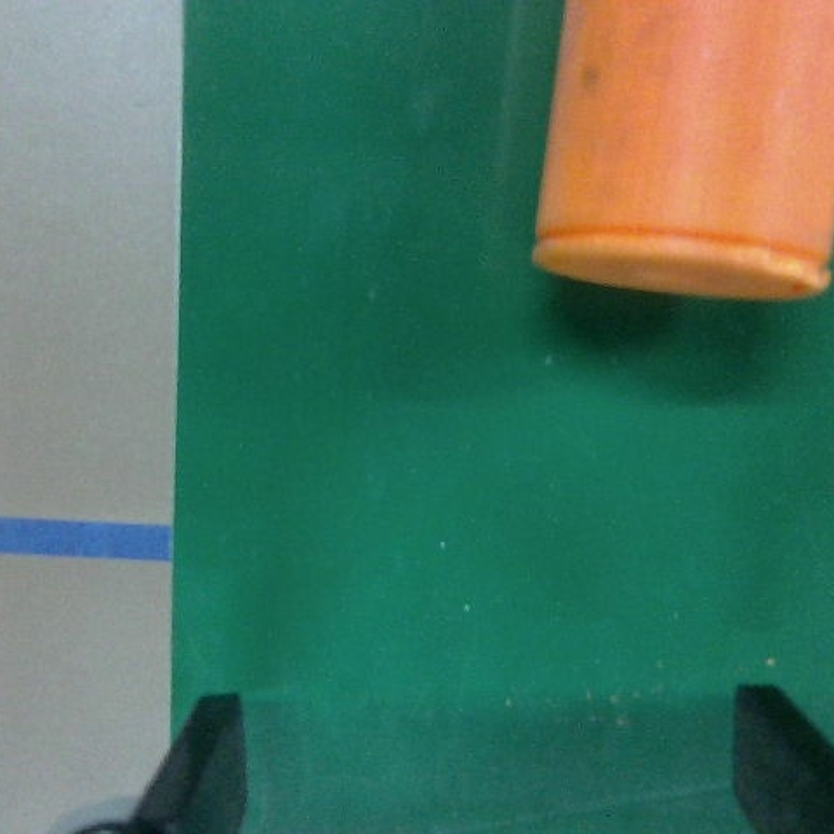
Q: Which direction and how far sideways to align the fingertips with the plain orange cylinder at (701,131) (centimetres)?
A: 2.8 cm right
